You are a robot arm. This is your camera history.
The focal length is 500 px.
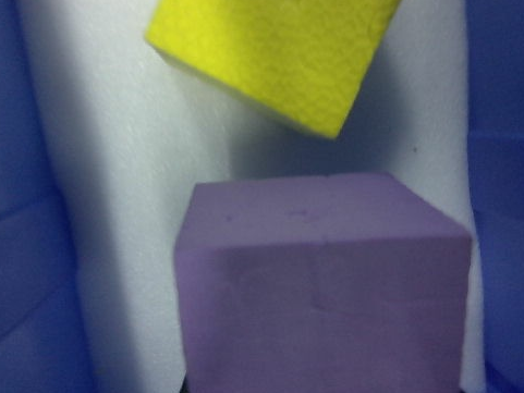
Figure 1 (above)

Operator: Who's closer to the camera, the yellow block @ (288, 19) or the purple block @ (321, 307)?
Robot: the purple block
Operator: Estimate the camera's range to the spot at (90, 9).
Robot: 18.5 centimeters
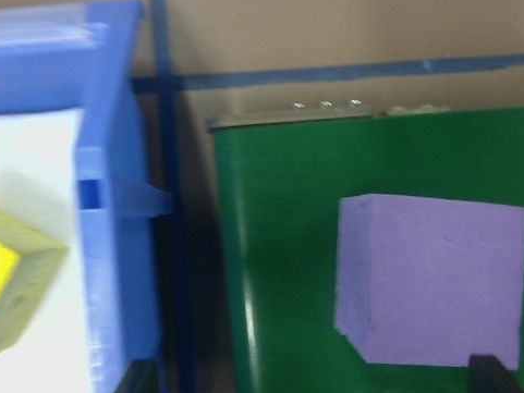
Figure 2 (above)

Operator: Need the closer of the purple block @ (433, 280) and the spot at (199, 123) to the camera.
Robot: the purple block @ (433, 280)
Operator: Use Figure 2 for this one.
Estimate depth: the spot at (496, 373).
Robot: 12.8 centimeters
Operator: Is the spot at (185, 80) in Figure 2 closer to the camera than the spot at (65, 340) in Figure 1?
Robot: nope
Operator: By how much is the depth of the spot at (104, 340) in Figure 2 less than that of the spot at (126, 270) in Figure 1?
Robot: 3.3 centimeters
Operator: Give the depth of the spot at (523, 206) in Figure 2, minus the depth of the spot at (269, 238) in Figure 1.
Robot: 14.6 centimeters
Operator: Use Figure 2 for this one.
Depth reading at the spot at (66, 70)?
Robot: 25.7 centimeters
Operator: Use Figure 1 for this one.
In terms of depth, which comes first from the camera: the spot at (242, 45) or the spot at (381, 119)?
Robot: the spot at (242, 45)
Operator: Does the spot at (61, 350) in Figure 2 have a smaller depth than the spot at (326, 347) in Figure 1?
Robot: nope
